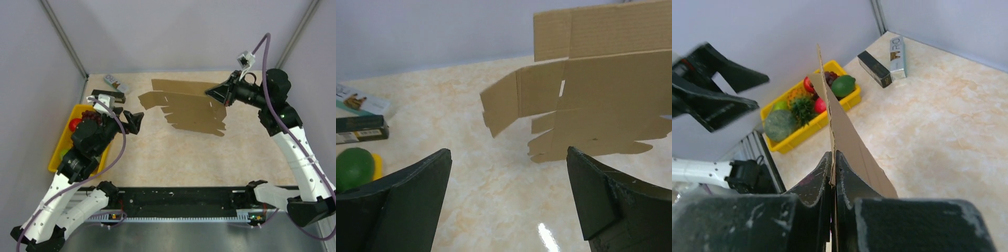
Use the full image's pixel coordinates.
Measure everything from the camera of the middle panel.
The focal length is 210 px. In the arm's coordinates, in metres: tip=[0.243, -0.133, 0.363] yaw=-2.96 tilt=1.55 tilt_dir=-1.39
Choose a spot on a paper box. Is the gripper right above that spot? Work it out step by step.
Paper box: at (599, 95)
Going straight down, the gripper lands at: (483, 239)
Gap right in the image ~ 0.125 m
Gap up in the image ~ 0.123 m
Image right, in the arm's axes = (cos(yaw), sin(yaw)) = (cos(-2.96), sin(-2.96)) = (-0.984, -0.181)
Image up, in the arm's axes = (-sin(yaw), cos(yaw)) = (0.181, -0.984)
Move = gap right * image right + gap up * image up = 0.125 * (-0.984, -0.181) + 0.123 * (0.181, -0.984) = (-0.101, -0.144) m
Target = tip + move = (0.243, -0.133) + (-0.101, -0.144) = (0.142, -0.277) m
Distance to move = sqrt((-0.101)**2 + (-0.144)**2) = 0.176 m
Lined up (within 0.02 m)? 0.176 >= 0.02, so no
